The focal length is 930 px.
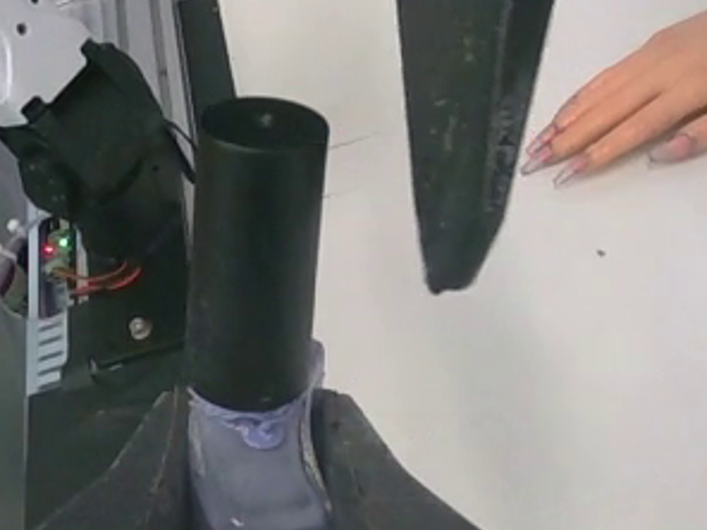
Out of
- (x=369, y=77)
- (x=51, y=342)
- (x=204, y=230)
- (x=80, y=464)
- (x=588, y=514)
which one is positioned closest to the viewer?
(x=204, y=230)

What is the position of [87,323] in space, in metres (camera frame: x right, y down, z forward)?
(-0.170, 0.037, 0.580)

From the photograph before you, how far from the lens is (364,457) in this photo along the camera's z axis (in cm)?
11.1

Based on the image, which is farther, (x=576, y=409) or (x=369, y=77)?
(x=369, y=77)

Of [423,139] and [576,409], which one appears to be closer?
[423,139]

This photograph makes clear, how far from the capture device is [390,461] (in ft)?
0.36

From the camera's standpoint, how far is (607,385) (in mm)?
489

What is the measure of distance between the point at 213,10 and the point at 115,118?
0.28 meters

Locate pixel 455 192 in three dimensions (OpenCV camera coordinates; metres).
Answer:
(0.012, -0.008, 0.111)

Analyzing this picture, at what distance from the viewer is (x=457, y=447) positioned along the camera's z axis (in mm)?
487

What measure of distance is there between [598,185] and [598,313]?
9.1 centimetres

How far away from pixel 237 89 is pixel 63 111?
0.22 m

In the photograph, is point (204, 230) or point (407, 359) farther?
point (407, 359)

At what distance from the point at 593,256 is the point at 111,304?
29.3 centimetres

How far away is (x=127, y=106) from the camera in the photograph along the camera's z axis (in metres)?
0.52

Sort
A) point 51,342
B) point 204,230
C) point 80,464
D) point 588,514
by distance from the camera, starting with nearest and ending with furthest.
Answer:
point 204,230
point 588,514
point 80,464
point 51,342

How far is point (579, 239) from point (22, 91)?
31.8 centimetres

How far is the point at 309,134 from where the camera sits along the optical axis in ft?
0.35

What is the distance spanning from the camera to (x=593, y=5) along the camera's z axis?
0.66 meters

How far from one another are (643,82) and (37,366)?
0.41 meters

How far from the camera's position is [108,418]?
0.53 metres

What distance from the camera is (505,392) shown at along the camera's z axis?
0.50 meters

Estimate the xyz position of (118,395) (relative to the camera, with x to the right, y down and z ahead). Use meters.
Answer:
(-0.140, 0.078, 0.543)
